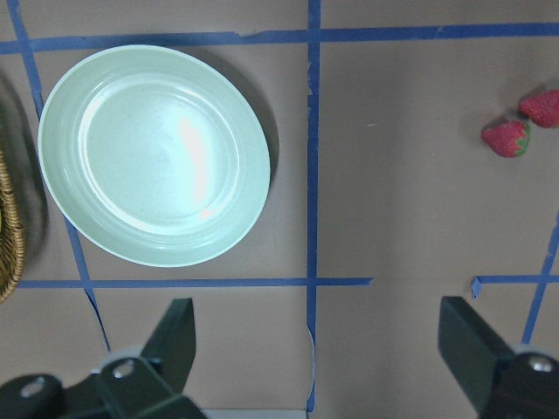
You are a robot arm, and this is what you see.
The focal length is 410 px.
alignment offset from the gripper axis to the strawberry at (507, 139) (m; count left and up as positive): (-0.164, 0.058)
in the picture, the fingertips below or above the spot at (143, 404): above
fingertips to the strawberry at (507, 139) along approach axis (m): 0.192
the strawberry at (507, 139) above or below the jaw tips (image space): above
